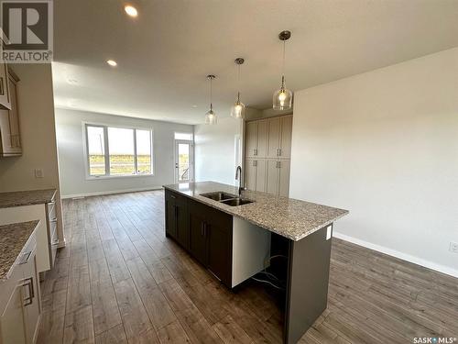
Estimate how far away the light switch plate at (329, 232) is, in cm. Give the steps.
Endpoints: (329, 225), (328, 239)
Physical span ≈ 12.9 cm
Span in the image = √((329 - 328)² + (239 - 225)²) = 14 px
Focal length ≈ 190 px
Distance = focal length · physical span / span in the image = 190 · 12.9 / 14 = 175.1 cm
